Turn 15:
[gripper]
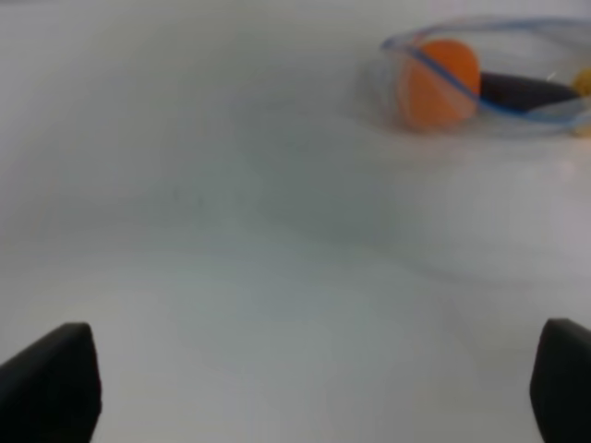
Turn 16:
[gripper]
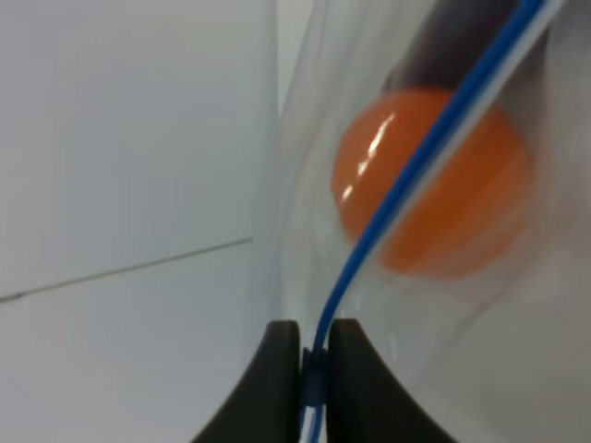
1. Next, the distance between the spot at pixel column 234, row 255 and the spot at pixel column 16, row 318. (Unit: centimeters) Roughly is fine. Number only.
15
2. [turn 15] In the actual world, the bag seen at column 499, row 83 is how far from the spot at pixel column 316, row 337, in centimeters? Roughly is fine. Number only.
28
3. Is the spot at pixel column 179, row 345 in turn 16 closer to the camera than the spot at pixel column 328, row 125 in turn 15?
Yes.
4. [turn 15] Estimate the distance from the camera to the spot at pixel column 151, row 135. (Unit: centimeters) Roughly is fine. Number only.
46
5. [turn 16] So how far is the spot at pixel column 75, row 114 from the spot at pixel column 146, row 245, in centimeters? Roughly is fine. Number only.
10
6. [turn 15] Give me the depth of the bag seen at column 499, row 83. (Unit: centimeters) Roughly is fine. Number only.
50
